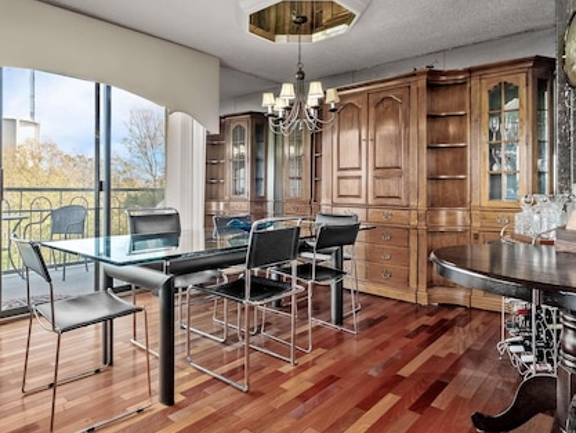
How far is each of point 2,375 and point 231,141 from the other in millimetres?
4196

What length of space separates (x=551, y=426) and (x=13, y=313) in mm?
3580

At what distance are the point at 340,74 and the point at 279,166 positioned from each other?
147 cm

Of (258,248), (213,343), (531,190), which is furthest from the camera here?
(531,190)

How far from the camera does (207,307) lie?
3754 mm

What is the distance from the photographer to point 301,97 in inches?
145

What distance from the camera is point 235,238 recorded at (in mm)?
2742

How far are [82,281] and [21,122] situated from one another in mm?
1534

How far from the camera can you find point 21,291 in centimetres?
334

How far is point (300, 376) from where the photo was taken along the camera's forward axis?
2.44 meters

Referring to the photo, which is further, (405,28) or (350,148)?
(350,148)

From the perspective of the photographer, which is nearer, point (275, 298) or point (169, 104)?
point (275, 298)

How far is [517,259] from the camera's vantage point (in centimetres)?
156

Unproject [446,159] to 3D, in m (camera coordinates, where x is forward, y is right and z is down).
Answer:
(4.14, 1.50, -0.55)

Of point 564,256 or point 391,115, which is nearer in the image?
point 564,256

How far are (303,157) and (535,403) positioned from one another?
364 cm

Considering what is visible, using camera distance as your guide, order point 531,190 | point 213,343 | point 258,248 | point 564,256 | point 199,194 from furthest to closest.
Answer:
point 199,194, point 531,190, point 213,343, point 258,248, point 564,256

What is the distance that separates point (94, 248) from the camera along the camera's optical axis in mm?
2185

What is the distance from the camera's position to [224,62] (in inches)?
177

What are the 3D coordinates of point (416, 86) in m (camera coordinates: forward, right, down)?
(4.02, 1.20, -1.23)

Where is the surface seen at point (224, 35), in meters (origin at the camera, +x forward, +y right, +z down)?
(3.69, -0.59, -1.66)

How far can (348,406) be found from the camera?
2142 millimetres

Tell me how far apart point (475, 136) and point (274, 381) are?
113 inches
